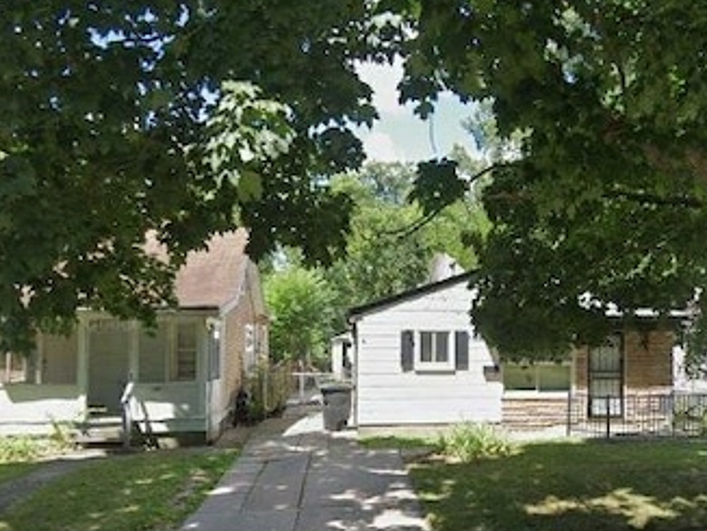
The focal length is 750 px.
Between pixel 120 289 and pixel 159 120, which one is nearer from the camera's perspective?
pixel 159 120

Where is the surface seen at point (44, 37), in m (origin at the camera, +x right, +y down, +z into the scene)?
(-1.66, -1.23, 4.71)

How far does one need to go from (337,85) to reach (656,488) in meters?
6.99

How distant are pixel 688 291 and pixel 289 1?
576 cm

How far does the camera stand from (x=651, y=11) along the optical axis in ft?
17.1

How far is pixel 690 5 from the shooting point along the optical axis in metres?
5.09

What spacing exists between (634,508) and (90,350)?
1440 cm

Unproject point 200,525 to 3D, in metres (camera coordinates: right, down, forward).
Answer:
(-1.63, 2.84, 8.31)

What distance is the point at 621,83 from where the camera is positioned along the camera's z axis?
5.17 m

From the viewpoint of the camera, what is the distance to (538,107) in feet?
15.5

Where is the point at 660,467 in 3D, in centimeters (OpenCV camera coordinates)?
(467, 306, 1067)

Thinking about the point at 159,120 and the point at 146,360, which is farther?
the point at 146,360

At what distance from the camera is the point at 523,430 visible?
17.3 m

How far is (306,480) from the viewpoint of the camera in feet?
35.3

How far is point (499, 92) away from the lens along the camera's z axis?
468cm

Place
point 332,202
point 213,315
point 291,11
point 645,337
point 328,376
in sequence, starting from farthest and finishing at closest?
point 328,376, point 213,315, point 645,337, point 332,202, point 291,11

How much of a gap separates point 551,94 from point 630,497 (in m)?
5.79

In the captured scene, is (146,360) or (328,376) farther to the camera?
(328,376)

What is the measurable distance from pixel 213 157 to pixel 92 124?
3.81ft

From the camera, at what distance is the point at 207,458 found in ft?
43.1

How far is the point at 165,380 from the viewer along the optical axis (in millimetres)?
18267

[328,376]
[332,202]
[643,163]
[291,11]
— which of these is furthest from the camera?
[328,376]

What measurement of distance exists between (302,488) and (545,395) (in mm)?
9297
